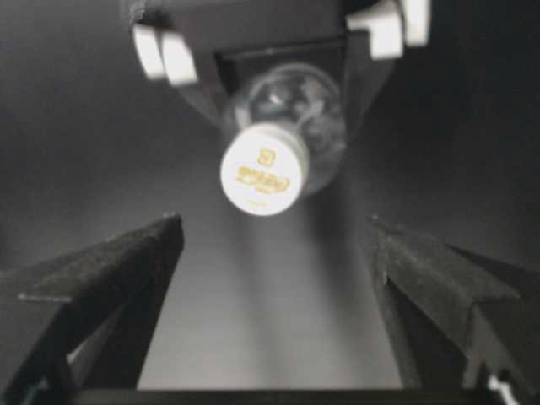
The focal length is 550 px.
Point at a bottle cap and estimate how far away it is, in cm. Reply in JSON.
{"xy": [263, 169], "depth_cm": 20.8}
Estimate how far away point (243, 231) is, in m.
0.425
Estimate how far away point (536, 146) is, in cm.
37.9
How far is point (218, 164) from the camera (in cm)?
41.3
